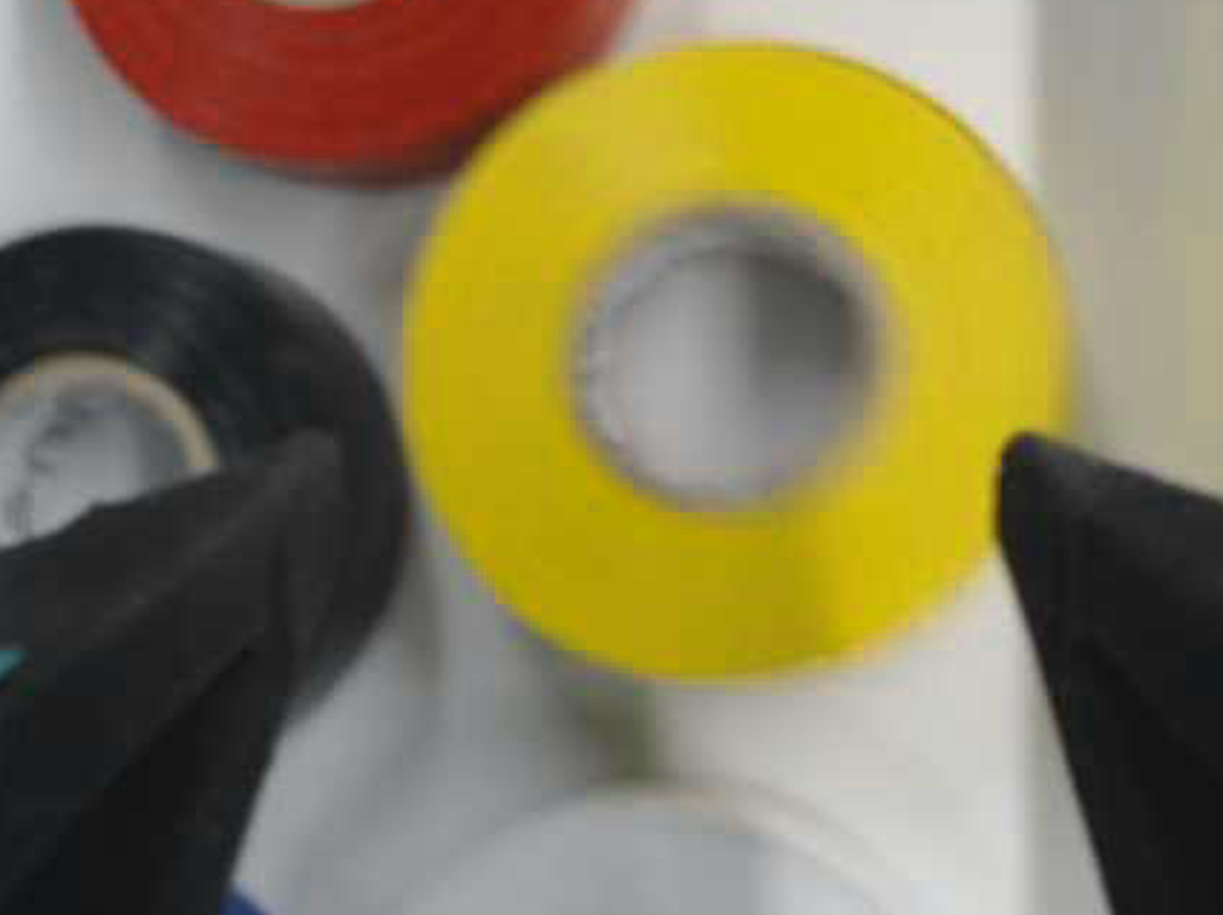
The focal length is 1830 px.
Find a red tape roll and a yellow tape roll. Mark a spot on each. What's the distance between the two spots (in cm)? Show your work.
Red tape roll: pixel (381, 82), depth ≈ 21.4 cm
Yellow tape roll: pixel (795, 145), depth ≈ 20.3 cm
Gap across the image ≈ 4.8 cm
Depth gap = 21.4 − 20.3 = 1.1 cm
Distance = √(gap across the image² + depth gap²) = √(4.8² + 1.1²) = 4.9 cm
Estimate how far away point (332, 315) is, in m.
0.23
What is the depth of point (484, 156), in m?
0.21
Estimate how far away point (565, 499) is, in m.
0.21
